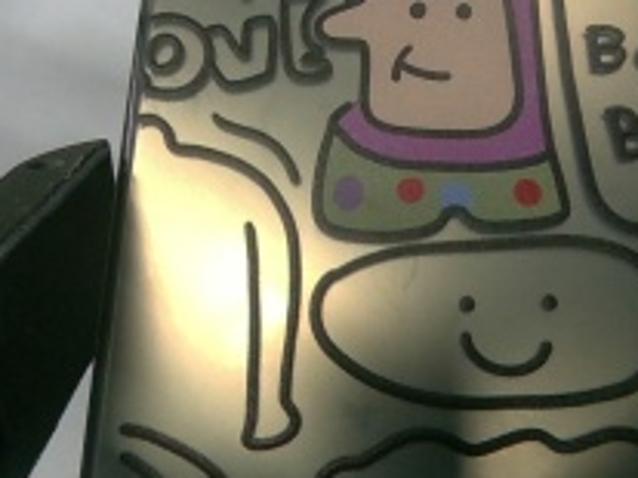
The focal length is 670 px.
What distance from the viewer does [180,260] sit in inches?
3.30

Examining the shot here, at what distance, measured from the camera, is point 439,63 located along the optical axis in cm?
8.6

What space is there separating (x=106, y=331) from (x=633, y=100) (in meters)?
0.073

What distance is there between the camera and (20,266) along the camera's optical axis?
0.070m

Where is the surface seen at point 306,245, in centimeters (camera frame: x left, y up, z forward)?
(0.1, -0.1, 8.2)

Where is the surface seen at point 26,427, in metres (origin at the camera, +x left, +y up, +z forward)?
(0.031, -0.020, 0.074)

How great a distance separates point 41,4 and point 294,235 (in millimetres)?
254

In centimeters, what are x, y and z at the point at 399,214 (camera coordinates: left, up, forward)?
(-1.0, 0.3, 8.2)

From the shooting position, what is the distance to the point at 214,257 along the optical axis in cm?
8.3

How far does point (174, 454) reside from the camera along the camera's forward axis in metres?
0.080

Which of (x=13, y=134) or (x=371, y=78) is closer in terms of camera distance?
(x=371, y=78)

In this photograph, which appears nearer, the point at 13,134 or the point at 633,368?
the point at 633,368

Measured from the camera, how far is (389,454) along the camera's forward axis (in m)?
0.077

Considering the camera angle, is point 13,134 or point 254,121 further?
point 13,134

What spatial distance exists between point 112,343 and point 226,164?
0.026 metres

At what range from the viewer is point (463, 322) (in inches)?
3.10

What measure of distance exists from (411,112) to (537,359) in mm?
34

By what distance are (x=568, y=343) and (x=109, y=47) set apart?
225mm

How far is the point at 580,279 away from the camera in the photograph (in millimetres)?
79

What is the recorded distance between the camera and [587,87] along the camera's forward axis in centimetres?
8.5
